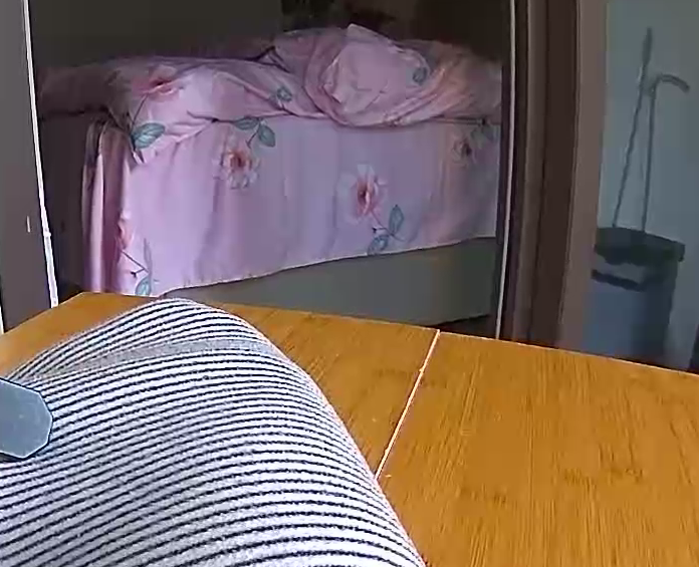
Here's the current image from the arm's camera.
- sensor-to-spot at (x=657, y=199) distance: 5.7 ft
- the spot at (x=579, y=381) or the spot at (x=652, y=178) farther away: The spot at (x=652, y=178)
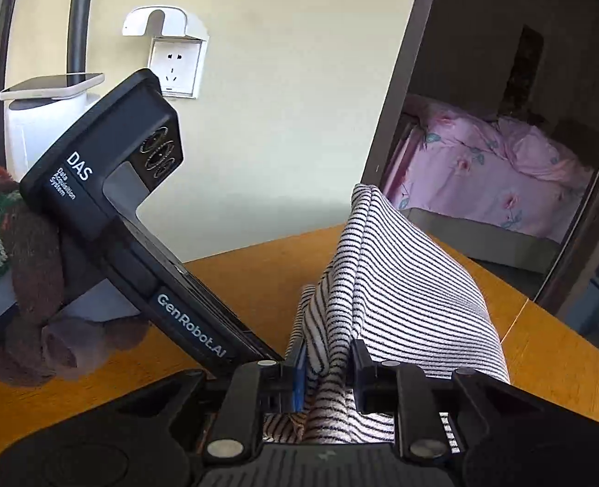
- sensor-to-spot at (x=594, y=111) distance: 6.7 ft
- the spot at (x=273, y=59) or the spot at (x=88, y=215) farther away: The spot at (x=273, y=59)
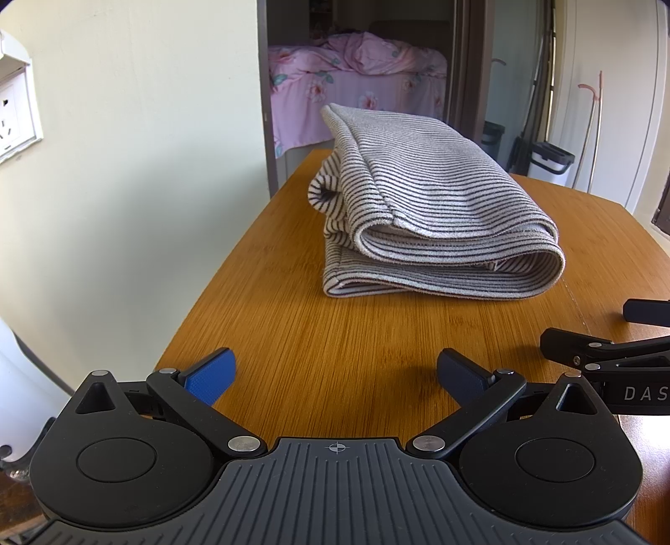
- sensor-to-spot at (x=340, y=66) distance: 3.7 ft
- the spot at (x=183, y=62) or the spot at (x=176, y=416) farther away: The spot at (x=183, y=62)
